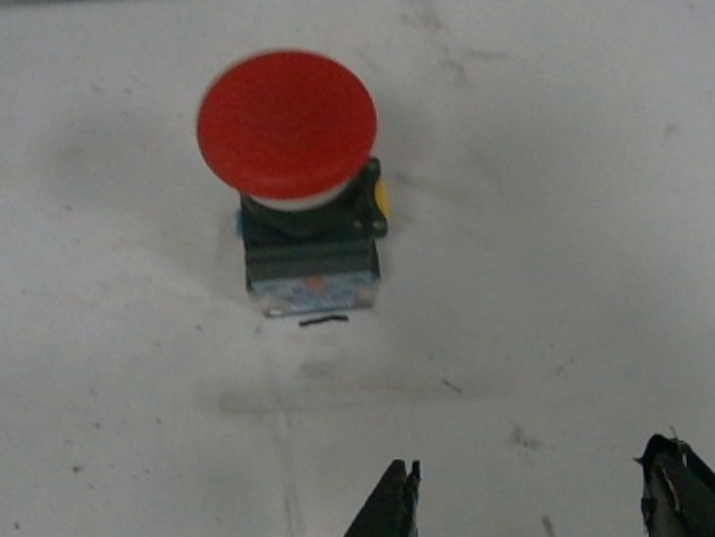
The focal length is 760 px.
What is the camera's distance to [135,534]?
0.654 ft

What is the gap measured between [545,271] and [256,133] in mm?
107

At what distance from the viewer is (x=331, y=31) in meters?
0.272

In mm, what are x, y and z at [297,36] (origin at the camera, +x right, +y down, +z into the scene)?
(-20, -81, 271)

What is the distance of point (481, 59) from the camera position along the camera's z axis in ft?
0.872

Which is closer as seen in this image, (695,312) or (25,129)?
(695,312)

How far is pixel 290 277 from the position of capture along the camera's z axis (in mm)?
201

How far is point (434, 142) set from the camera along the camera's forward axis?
0.251 meters

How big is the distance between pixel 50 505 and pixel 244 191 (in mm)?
105

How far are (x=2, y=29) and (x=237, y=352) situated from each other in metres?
0.148

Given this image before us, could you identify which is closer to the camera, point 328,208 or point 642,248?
point 328,208

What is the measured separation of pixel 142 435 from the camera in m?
0.211

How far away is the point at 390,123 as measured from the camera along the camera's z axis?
25.4 centimetres

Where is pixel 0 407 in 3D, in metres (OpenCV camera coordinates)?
(-0.098, 0.039, 0.216)

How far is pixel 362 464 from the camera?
20.5cm

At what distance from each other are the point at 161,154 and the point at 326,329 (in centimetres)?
8.1

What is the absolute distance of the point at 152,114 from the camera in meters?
0.258

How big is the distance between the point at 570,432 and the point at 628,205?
79 mm

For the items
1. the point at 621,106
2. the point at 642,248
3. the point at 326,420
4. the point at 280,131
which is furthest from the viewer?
the point at 621,106

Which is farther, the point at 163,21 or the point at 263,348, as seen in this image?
the point at 163,21

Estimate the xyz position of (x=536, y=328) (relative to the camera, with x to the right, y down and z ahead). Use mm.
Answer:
(53, 18, 221)

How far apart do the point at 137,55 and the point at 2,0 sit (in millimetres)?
50

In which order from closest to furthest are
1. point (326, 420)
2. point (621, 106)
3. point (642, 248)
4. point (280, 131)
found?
point (280, 131) → point (326, 420) → point (642, 248) → point (621, 106)
